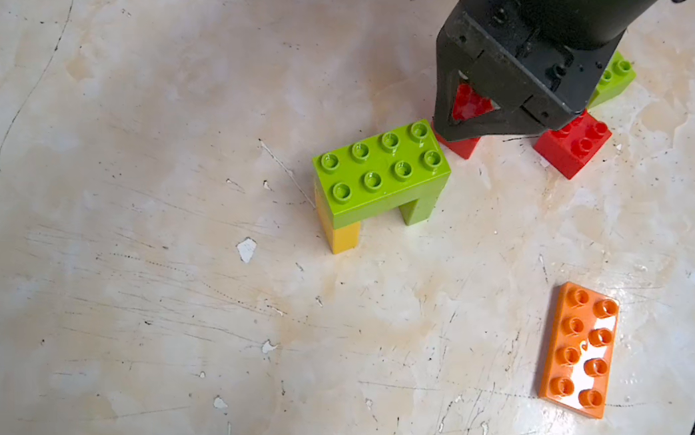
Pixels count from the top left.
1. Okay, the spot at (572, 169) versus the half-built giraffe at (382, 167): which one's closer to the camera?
the half-built giraffe at (382, 167)
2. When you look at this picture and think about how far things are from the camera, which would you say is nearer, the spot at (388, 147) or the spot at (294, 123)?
the spot at (388, 147)
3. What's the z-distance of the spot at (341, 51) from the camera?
roughly 318 millimeters
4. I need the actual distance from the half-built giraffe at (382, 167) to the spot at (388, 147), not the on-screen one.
roughly 9 millimeters
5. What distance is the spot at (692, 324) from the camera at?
roughly 254 millimeters
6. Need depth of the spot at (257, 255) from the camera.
roughly 264 millimeters
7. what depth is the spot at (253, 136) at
roughly 292 millimeters
